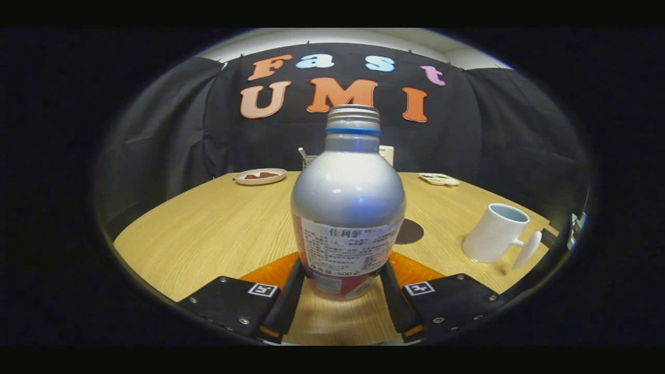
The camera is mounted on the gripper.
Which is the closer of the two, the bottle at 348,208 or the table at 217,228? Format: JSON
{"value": "bottle"}
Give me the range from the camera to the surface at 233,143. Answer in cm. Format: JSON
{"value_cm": 73.2}
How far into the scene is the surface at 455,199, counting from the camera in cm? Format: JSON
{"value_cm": 38.4}
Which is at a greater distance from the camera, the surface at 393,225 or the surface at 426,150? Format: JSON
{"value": "surface at 426,150"}
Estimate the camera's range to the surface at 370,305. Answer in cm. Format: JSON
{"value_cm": 12.1}
